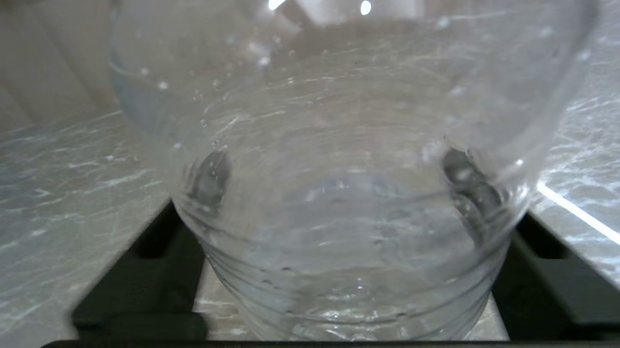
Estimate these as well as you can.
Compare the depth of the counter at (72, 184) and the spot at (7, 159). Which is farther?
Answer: spot at (7, 159)
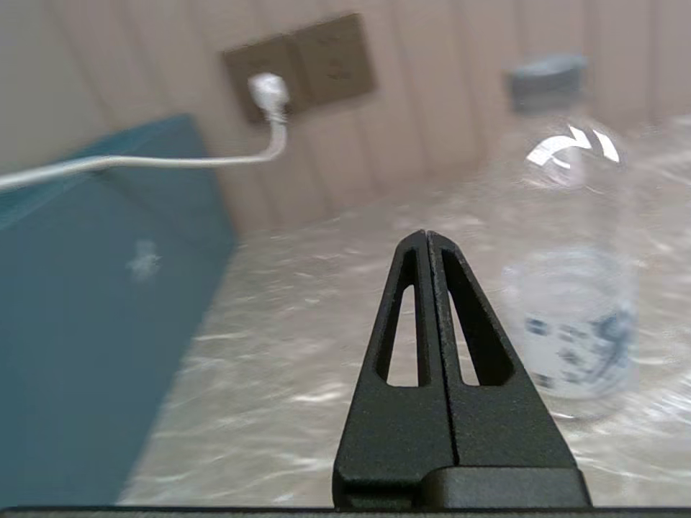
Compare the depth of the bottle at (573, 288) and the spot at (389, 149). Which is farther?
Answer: spot at (389, 149)
